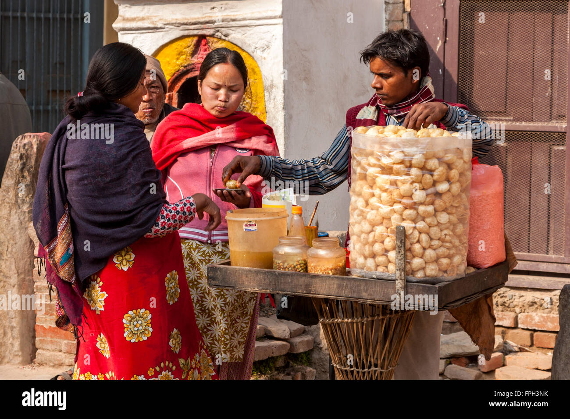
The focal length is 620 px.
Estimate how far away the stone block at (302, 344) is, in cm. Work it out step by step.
Edge pixels: (289, 348), (314, 341)
Physical size ~ 18.3 cm
Size in pixels = sqrt((314 - 289)**2 + (348 - 341)**2) = 26 px
Depth = focal length * physical size / size in pixels = 620 * 18.3 / 26 = 436.4 cm
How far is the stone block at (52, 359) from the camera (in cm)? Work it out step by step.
Edge pixels: (35, 356), (74, 361)
Physical size ~ 28.1 cm
Size in pixels = sqrt((74 - 35)**2 + (361 - 356)**2) = 39 px
Depth = focal length * physical size / size in pixels = 620 * 28.1 / 39 = 446.7 cm
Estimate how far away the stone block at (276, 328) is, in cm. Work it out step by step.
Edge pixels: (258, 324), (290, 331)
Physical size ~ 23.2 cm
Size in pixels = sqrt((290 - 258)**2 + (331 - 324)**2) = 33 px
Depth = focal length * physical size / size in pixels = 620 * 23.2 / 33 = 435.9 cm
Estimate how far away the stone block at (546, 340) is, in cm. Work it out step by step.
Edge pixels: (533, 340), (555, 340)
Physical size ~ 17.5 cm
Size in pixels = 555 - 533 = 22 px
Depth = focal length * physical size / size in pixels = 620 * 17.5 / 22 = 493.2 cm
